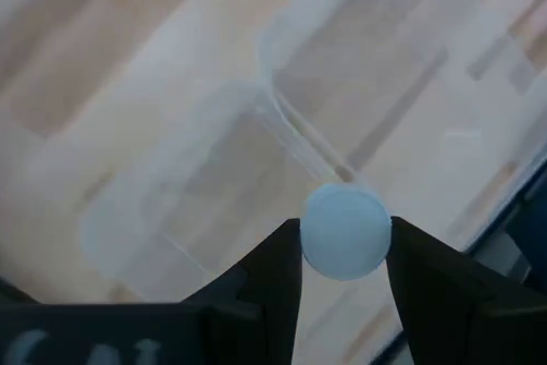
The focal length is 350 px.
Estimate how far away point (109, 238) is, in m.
0.270
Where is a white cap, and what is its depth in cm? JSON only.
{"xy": [346, 218], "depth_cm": 9.8}
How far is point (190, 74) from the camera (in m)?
0.265
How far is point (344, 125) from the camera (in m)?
0.299
